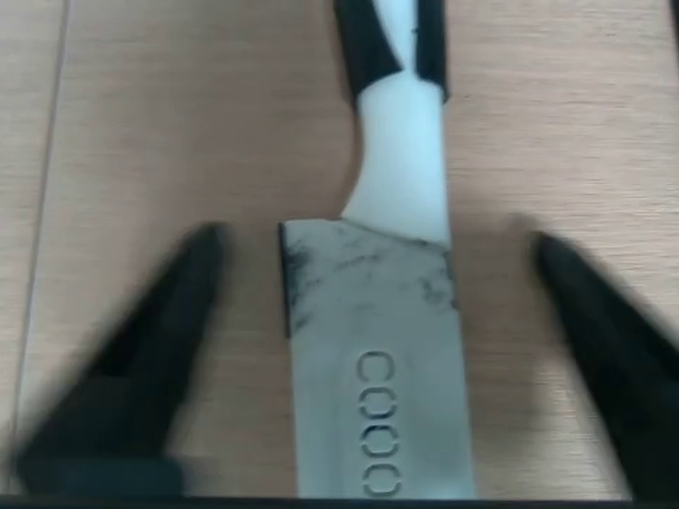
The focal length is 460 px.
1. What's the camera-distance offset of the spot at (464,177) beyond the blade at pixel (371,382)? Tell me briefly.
About 29 mm further away.
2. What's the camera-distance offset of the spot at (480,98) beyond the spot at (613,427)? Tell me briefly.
About 61 mm further away.
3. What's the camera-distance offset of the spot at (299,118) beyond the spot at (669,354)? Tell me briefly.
About 64 mm further away.
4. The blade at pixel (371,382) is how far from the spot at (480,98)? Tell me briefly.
Best guess: 98 mm.
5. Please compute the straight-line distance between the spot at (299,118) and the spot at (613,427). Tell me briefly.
Around 118 mm.
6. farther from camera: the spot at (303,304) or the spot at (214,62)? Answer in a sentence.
The spot at (214,62) is deeper.
